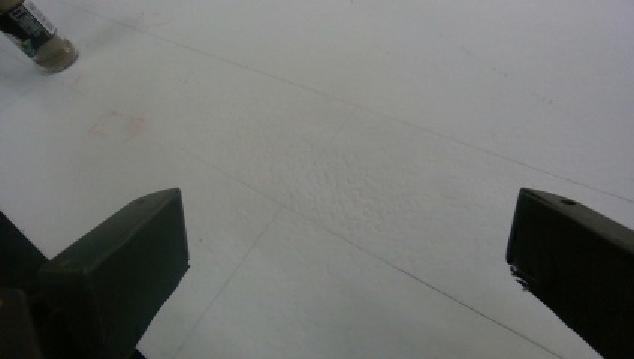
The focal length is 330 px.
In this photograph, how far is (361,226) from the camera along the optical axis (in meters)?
0.19

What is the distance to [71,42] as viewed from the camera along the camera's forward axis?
0.33 meters

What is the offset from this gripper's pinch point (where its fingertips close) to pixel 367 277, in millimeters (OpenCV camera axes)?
(18, 46, 62)

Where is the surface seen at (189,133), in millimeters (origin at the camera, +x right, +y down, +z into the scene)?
(-98, -35, 250)

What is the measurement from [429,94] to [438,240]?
0.11 meters

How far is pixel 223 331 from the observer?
0.17 metres

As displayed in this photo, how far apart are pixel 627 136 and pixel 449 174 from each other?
0.346 feet

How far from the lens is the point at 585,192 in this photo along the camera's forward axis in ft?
0.58

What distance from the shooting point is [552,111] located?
0.21 meters

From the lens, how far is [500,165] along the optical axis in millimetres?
195

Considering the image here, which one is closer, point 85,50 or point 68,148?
point 68,148

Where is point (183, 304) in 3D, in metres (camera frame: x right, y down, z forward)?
(-0.075, 0.071, 0.182)

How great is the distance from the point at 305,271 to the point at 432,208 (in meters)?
0.08

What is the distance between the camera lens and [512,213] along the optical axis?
0.588ft

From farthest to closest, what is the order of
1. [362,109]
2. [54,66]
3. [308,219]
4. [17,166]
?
[54,66] > [17,166] > [362,109] > [308,219]

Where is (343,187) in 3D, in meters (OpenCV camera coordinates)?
(0.017, 0.005, 0.205)

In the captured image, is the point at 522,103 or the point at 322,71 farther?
the point at 322,71

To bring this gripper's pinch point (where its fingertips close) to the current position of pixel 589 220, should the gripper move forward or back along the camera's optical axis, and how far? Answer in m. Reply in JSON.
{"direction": "back", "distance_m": 0.041}

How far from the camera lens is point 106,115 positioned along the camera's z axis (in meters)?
0.28

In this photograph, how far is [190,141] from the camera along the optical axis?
24.6 cm

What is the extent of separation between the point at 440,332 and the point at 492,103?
15.2cm

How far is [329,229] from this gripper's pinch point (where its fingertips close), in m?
0.08

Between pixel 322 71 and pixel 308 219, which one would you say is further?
pixel 322 71

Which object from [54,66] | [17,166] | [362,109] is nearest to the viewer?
[362,109]

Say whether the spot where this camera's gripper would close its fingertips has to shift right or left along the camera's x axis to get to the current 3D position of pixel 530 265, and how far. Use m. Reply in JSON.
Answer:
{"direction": "right", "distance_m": 0.048}

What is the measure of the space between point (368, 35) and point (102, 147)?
23.8cm

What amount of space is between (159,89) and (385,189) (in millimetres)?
217
